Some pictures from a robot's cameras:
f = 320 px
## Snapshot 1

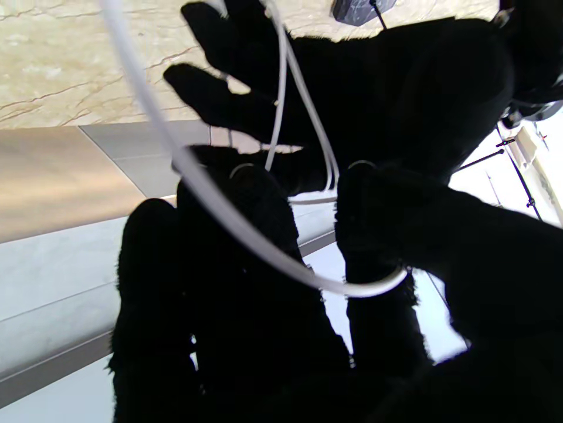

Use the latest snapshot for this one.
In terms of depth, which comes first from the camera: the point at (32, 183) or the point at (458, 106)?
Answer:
point at (458, 106)
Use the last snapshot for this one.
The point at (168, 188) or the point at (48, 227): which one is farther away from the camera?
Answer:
point at (168, 188)
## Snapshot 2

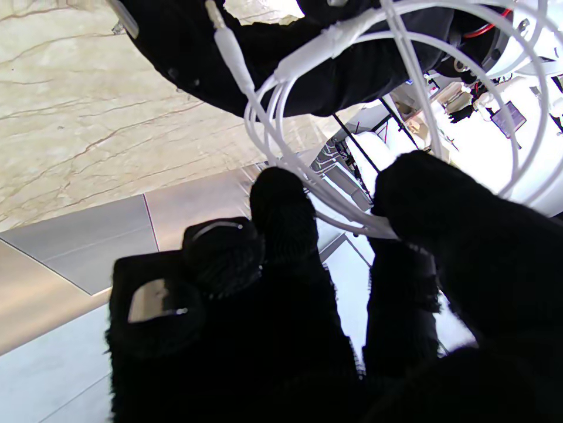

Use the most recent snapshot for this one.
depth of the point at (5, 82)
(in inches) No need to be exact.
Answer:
10
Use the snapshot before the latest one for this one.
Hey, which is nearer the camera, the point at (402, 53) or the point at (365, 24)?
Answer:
point at (402, 53)
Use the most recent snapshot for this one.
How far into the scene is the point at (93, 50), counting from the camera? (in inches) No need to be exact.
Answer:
11
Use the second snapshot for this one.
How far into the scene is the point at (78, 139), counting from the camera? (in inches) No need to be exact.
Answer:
14
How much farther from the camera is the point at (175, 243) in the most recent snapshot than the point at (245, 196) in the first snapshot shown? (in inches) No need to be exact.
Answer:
20
